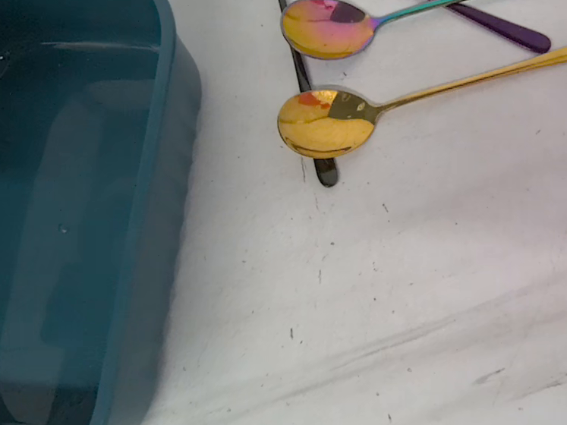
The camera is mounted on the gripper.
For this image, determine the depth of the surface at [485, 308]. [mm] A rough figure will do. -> 255 mm.
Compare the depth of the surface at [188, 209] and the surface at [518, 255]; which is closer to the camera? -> Closer: the surface at [518, 255]
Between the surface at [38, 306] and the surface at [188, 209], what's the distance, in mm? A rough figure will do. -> roughly 93 mm
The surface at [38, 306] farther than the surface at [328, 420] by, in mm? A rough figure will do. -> Close to 53 mm.
